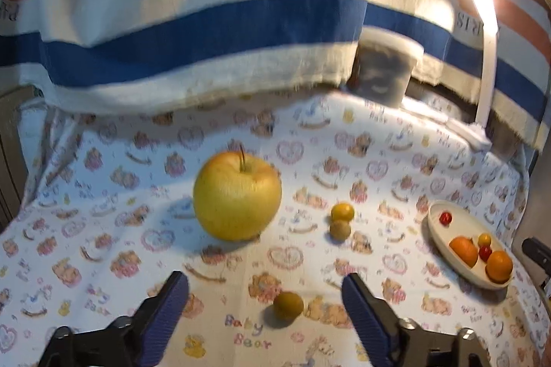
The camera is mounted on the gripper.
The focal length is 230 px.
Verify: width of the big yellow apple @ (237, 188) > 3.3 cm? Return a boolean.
true
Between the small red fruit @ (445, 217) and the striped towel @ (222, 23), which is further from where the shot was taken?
The small red fruit lies farther out.
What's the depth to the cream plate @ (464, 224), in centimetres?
Looks like 31.0 cm.
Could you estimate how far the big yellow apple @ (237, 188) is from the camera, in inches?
I'd estimate 7.7 in.
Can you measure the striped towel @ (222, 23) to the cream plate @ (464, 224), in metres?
The distance is about 0.479 m.
